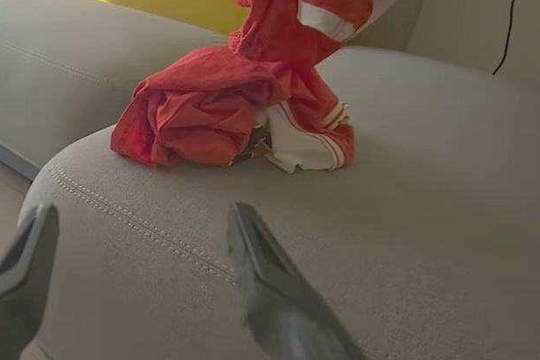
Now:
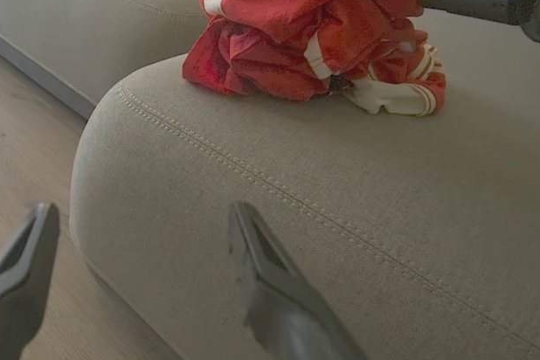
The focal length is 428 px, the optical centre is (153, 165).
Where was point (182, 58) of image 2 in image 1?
[110, 129]
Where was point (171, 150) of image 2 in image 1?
[102, 227]
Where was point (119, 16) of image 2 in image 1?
[58, 85]
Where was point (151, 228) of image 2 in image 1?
[90, 306]
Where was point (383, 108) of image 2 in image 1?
[298, 167]
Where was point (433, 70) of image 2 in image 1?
[342, 122]
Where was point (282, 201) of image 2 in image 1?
[208, 272]
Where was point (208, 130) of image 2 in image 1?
[135, 205]
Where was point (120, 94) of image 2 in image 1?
[51, 173]
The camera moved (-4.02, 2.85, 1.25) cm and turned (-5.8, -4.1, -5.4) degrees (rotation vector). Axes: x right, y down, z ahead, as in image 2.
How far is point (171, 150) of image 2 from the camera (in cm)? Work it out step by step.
Same point in image 1: (102, 227)
Lens distortion: small
Corrected for the turn = (102, 227) rotated by (5.8, 4.1, 5.4) degrees = (130, 180)
Shift in x = 130 - 171 = -41 px
Pixels from centre = 130 - 153 = -23 px
Depth = (focal length * move right - pixels from centre * move ahead) / shift = (428 * (-4.02) - (-23) * 1.25) / (-41) = (-1720.56 - (-28.75)) / (-41) = -1691.81 / (-41) = 41.3 cm
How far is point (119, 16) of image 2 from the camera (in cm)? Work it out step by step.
Same point in image 1: (58, 85)
Lens distortion: small
Corrected for the turn = (58, 85) rotated by (5.8, 4.1, 5.4) degrees = (98, 33)
Shift in x = 98 - 119 = -21 px
Pixels from centre = 98 - 153 = -55 px
Depth = (focal length * move right - pixels from centre * move ahead) / shift = (428 * (-4.02) - (-55) * 1.25) / (-21) = (-1720.56 - (-68.75)) / (-21) = -1651.81 / (-21) = 78.7 cm
